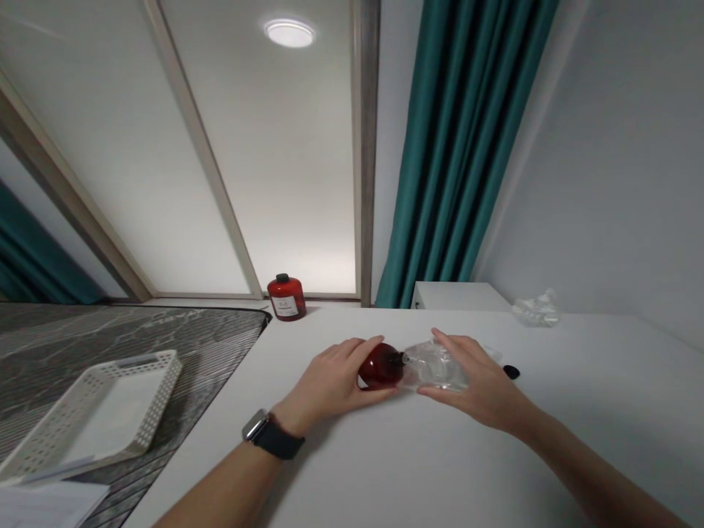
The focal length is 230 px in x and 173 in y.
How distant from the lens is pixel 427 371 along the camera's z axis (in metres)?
0.28

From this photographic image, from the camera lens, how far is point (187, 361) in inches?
27.16

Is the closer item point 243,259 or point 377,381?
point 377,381

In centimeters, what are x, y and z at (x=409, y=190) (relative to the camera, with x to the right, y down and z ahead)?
(25.9, -43.2, 101.5)

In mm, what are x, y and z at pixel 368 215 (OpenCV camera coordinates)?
(89, -340, 1224)

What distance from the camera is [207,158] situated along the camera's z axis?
1248mm

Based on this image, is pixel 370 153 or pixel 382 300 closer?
pixel 370 153

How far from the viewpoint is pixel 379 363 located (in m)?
0.30

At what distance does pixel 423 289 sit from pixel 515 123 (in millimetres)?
968

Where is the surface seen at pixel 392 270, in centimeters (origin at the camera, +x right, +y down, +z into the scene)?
(23.3, 5.0, 129.6)

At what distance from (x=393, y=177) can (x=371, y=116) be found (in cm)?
33.9

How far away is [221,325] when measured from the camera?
2.750 ft

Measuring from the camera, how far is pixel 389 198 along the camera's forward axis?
4.138 ft

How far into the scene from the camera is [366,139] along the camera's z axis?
1032mm

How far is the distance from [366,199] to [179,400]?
1.17m

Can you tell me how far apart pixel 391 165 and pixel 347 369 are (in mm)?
1216

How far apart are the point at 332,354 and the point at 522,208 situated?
126.7 cm

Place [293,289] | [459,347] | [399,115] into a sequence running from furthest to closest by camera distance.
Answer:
[399,115], [293,289], [459,347]

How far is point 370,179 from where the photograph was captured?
1.14 m

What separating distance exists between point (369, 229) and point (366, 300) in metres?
0.69

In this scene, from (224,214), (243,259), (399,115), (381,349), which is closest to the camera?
(381,349)

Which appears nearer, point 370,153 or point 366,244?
point 370,153

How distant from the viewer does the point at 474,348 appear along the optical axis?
0.914 ft
